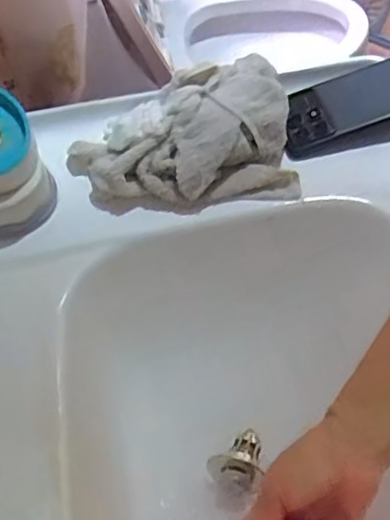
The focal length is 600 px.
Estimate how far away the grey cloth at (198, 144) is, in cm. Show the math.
Edges: (66, 157), (287, 125)
Physical size ≈ 21.4 cm
Size in pixels = √((287 - 66)² + (157 - 125)²) = 223 px
Depth = focal length × physical size / size in pixels = 600 × 21.4 / 223 = 57.6 cm
